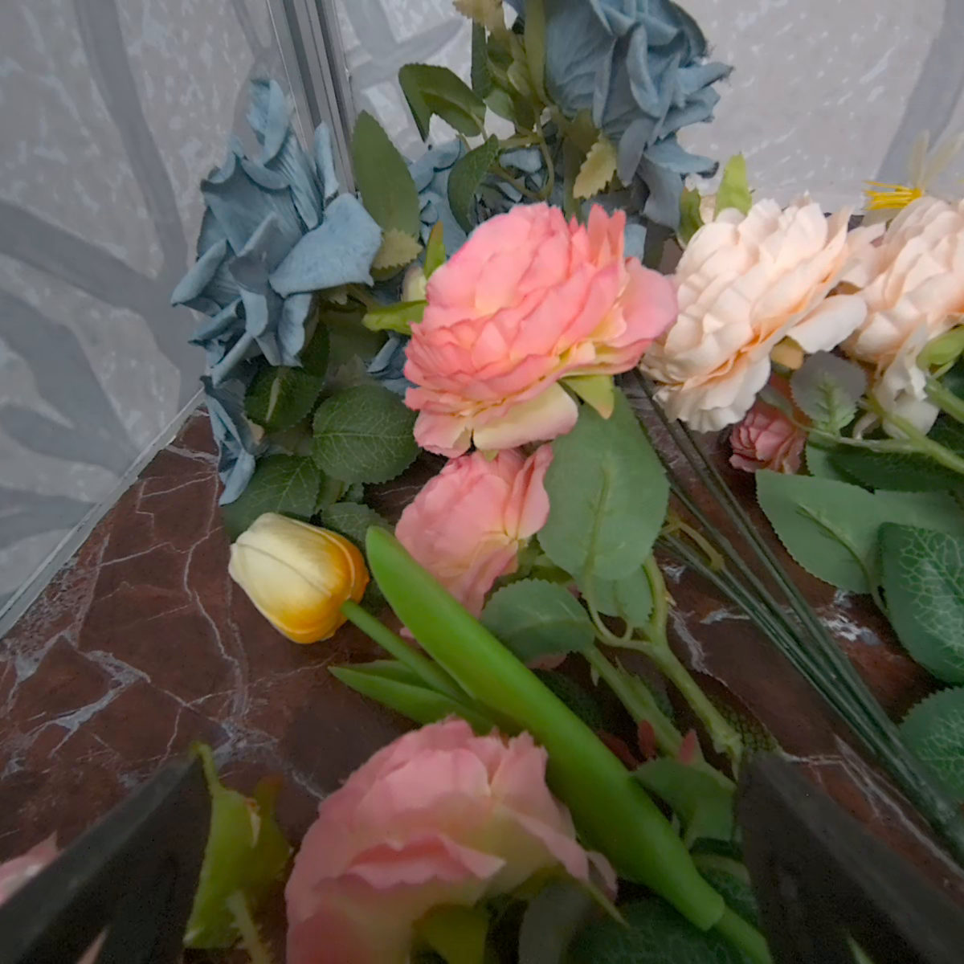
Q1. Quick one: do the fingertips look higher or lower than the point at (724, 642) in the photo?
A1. lower

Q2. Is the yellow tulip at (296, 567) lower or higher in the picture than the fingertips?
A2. higher

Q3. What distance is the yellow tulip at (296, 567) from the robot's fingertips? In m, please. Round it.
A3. 0.09 m

